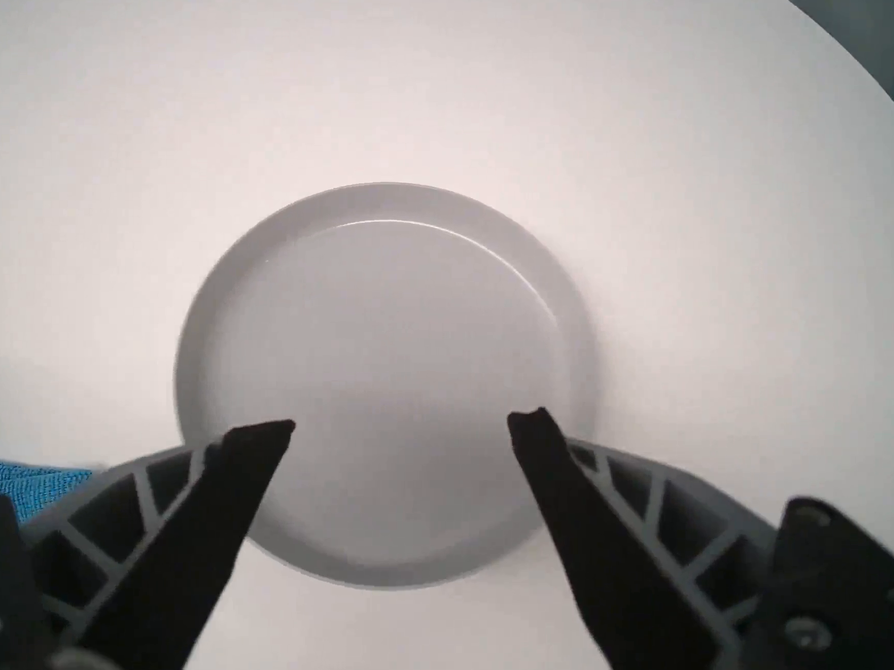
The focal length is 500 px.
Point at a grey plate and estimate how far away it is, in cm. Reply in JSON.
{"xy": [388, 316], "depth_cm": 24.4}
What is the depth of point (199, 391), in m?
0.216
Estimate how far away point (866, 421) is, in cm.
22.6
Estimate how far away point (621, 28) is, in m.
0.368
